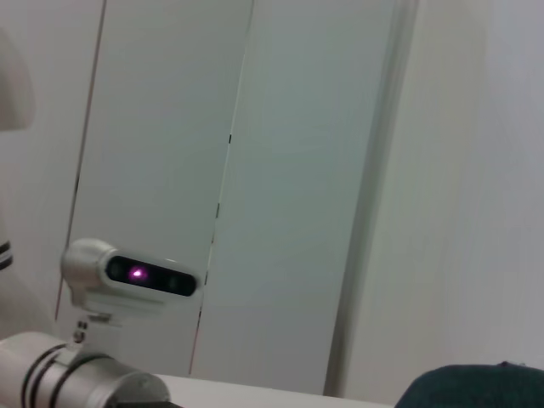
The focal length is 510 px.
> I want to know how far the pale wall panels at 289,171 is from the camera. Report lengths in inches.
48.9 in
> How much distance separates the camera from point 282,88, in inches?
48.1 in
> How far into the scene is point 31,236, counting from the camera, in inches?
49.0 in
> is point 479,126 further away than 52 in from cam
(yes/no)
no
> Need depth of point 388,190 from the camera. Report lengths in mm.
1169 mm
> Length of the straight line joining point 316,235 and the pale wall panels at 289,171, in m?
0.170 m
